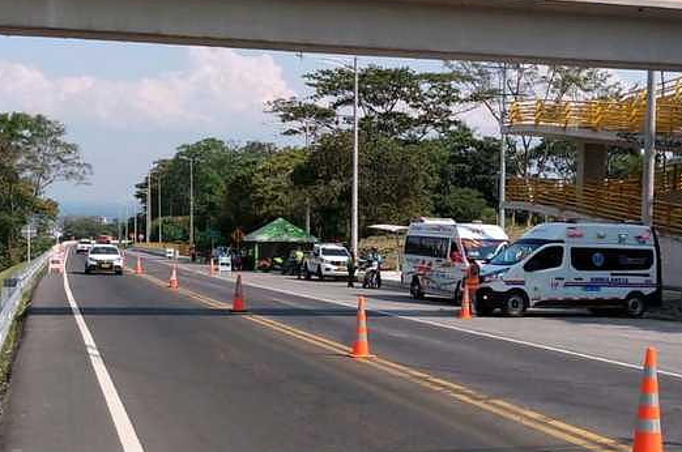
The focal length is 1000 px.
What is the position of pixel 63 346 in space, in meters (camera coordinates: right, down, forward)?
(-4.69, 2.05, 17.21)

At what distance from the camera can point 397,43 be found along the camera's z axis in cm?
2316

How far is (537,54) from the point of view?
23710 millimetres

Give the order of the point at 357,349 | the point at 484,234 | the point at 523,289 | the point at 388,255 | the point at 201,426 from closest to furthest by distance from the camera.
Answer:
the point at 201,426 → the point at 357,349 → the point at 523,289 → the point at 484,234 → the point at 388,255

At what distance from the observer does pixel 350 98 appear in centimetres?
7945

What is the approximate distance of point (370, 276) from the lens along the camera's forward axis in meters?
43.9

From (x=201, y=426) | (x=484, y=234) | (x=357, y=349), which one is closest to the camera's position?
(x=201, y=426)

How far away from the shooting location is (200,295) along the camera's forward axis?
110 ft

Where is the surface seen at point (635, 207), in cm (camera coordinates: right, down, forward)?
(1130, -73, 3788)

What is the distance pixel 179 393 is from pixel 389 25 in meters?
13.4

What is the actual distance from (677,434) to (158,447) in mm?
4777

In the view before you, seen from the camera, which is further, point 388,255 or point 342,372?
point 388,255

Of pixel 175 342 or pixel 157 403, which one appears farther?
pixel 175 342

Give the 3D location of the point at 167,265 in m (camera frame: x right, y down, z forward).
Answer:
(-12.86, 2.98, 75.38)

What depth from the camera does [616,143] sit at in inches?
1467

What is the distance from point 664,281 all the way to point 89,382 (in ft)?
83.4

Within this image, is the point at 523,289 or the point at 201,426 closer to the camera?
the point at 201,426

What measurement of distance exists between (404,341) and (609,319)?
1012cm

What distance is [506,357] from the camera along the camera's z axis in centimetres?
1566

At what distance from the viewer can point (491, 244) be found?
31925mm

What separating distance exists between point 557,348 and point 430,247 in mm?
16173

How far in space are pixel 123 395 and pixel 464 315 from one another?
14.3m

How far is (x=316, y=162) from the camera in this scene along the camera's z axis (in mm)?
65744
